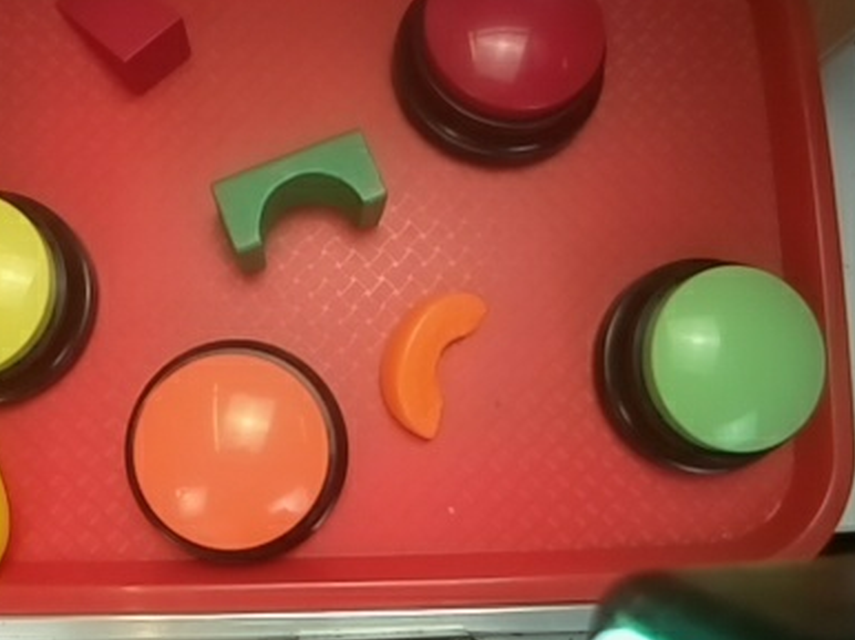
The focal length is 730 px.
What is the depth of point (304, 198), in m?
0.306
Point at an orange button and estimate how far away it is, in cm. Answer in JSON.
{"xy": [238, 446], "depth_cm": 27.6}
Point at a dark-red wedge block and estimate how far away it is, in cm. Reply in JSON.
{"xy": [125, 25], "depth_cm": 30.9}
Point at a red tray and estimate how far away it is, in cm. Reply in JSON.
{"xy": [579, 521], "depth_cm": 30.8}
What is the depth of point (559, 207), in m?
0.316
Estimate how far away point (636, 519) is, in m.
0.308
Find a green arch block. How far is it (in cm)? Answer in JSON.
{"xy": [297, 193], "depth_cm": 30.1}
